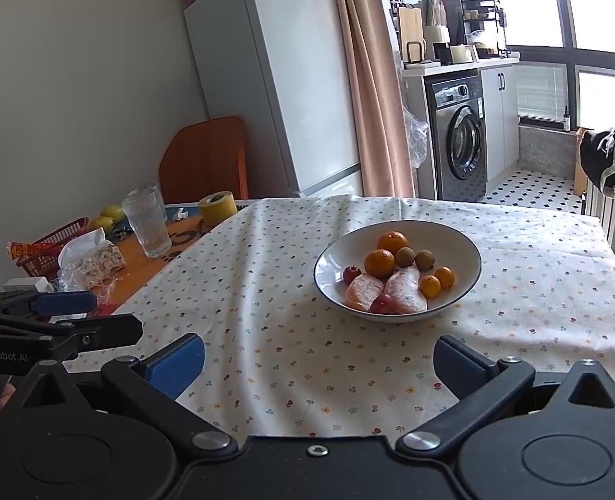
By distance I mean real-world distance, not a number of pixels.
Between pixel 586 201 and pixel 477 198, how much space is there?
1072 mm

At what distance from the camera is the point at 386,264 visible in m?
0.430

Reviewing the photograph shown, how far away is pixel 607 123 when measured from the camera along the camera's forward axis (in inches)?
70.16

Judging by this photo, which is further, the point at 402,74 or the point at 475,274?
the point at 402,74

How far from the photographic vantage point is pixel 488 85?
1.882 m

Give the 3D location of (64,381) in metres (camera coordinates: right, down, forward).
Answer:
(-0.059, 0.032, 0.068)

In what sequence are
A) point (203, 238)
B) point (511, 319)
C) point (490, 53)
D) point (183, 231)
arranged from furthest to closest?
point (490, 53), point (183, 231), point (203, 238), point (511, 319)

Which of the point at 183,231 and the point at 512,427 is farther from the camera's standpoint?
the point at 183,231

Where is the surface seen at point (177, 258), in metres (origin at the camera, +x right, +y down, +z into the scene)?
(-0.234, 0.015, 0.614)

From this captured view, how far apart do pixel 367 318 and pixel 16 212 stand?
53.90 inches

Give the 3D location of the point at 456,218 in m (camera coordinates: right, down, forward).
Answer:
(0.243, -0.052, 0.551)

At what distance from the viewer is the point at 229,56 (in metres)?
1.160

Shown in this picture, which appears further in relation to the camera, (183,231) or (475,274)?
(183,231)

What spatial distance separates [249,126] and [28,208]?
36.72 inches

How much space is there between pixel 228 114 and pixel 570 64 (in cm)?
237.9

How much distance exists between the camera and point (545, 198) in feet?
6.451

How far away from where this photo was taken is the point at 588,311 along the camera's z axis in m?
0.306

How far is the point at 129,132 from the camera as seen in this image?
1.280m

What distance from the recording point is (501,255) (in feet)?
1.438

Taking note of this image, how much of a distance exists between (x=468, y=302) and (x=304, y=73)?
102.1 cm

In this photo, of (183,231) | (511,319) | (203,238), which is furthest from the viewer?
(183,231)

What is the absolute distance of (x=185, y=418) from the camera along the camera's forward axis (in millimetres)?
63

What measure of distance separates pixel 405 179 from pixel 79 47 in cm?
147.9
